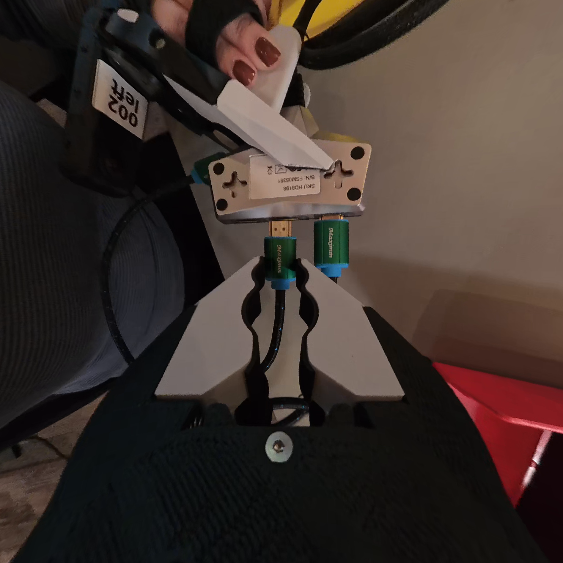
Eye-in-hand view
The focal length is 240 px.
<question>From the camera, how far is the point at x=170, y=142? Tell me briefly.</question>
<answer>It's roughly 42 cm from the lens.</answer>
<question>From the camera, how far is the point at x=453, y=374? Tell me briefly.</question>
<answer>It's roughly 23 cm from the lens.</answer>
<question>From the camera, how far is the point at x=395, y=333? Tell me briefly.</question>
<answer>It's roughly 8 cm from the lens.</answer>
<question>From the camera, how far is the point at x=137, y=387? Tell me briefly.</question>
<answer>It's roughly 7 cm from the lens.</answer>
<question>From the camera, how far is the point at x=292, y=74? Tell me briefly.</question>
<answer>It's roughly 13 cm from the lens.</answer>
